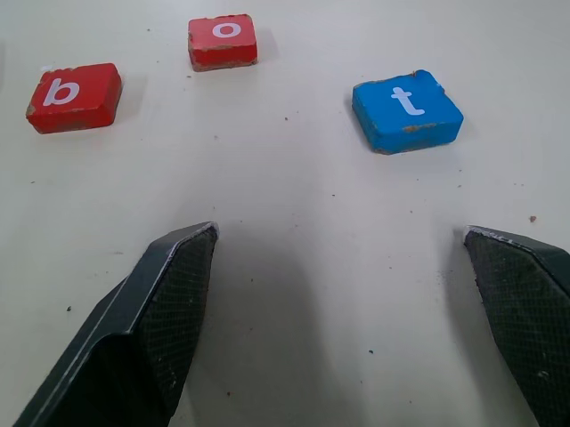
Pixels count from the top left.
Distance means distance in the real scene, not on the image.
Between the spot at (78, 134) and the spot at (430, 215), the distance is 0.136 meters.
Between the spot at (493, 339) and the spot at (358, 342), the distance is 0.034 meters.
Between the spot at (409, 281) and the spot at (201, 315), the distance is 0.058 meters.
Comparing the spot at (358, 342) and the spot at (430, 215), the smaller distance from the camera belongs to the spot at (358, 342).
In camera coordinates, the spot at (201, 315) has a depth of 0.085 meters.
